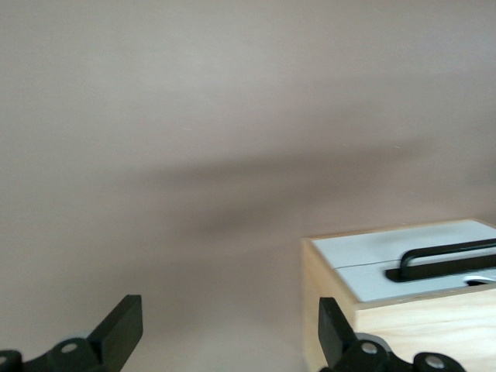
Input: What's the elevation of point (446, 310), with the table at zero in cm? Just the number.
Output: 20.8
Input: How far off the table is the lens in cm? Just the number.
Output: 47.5
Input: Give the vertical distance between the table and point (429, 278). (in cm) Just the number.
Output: 17.0
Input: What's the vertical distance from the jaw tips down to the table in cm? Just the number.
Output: 33.3
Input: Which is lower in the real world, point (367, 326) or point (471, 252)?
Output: point (471, 252)
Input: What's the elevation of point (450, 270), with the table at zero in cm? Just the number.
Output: 16.1
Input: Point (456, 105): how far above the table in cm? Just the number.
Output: 0.0
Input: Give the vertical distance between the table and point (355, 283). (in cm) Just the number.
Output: 15.8
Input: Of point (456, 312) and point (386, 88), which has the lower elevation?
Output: point (386, 88)
